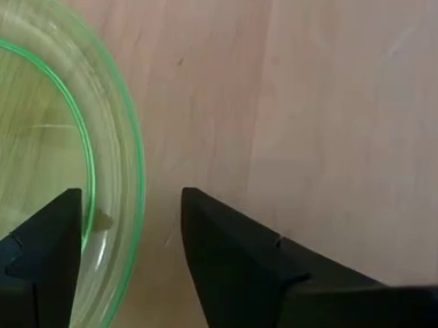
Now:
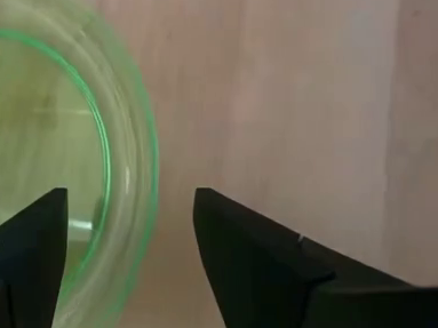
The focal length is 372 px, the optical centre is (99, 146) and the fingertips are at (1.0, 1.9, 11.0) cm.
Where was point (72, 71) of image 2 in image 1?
[64, 85]
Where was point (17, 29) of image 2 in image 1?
[9, 36]
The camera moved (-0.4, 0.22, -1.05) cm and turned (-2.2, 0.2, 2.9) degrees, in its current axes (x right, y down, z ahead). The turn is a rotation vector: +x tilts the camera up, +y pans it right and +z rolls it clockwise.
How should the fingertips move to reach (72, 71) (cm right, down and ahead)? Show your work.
Match in image 1: (64, 85)
Lens distortion: small
With the camera's turn undone = (64, 85) rotated by (2.2, -0.2, -2.9) degrees = (59, 72)
Shift in x = 59 - 72 = -13 px
Pixels from centre = 59 - 99 = -40 px
Depth = (focal length * move right - pixels from centre * move ahead) / shift = (372 * (-0.4) - (-40) * (-1.05)) / (-13) = (-148.8 - 42) / (-13) = -190.8 / (-13) = 14.7 cm
Right of the camera = (x - centre x) * depth / focal length = (72 - 99) * 14.7 / 372 = -1.1 cm
Down from the camera = (y - centre y) * depth / focal length = (71 - 146) * 14.7 / 372 = -3.0 cm
From the fingertips = (right, down, depth) - fingertips = (-1.1, -3.0, 14.7) - (1.0, 1.9, 11.0) = (-2.1, -4.9, 3.7) cm
Between the fingers? no
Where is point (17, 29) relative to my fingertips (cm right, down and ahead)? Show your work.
Match in image 1: (9, 36)
Lens distortion: small
With the camera's turn undone = (9, 36) rotated by (2.2, -0.2, -2.9) degrees = (1, 25)
Shift in x = 1 - 17 = -16 px
Pixels from centre = 1 - 99 = -98 px
Depth = (focal length * move right - pixels from centre * move ahead) / shift = (372 * (-0.4) - (-98) * (-1.05)) / (-16) = (-148.8 - 102.9) / (-16) = -251.7 / (-16) = 15.7 cm
Right of the camera = (x - centre x) * depth / focal length = (17 - 99) * 15.7 / 372 = -3.5 cm
Down from the camera = (y - centre y) * depth / focal length = (29 - 146) * 15.7 / 372 = -4.9 cm
From the fingertips = (right, down, depth) - fingertips = (-3.5, -4.9, 15.7) - (1.0, 1.9, 11.0) = (-4.5, -6.8, 4.7) cm
Between the fingers? no
